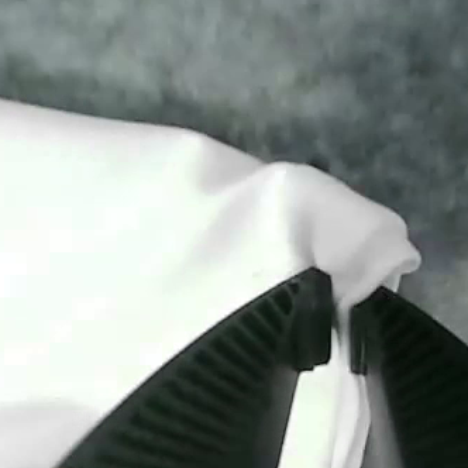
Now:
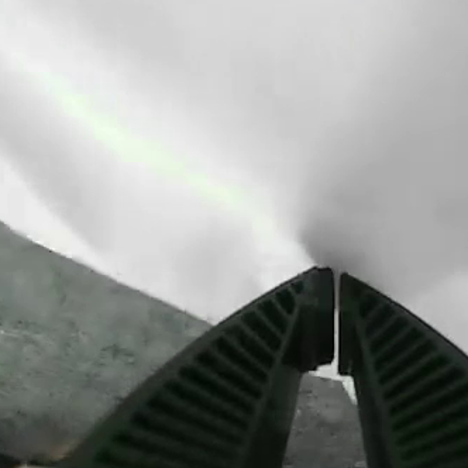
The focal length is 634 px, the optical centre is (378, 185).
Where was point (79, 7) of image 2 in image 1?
out of view
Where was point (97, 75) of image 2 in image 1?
out of view
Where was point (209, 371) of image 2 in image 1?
on the gripper
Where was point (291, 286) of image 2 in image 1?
on the gripper
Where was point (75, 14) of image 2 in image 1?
out of view
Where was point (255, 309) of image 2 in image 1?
on the gripper
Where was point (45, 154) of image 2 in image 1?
out of view
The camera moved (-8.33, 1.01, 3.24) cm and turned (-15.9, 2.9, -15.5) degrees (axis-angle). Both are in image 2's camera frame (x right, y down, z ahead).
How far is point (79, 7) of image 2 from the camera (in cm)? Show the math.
Match in image 1: out of view, so can't triangulate
Depth by eye ~ 11.9 cm
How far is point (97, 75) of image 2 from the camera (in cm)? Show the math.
Match in image 1: out of view, so can't triangulate
Depth by eye ~ 12.8 cm
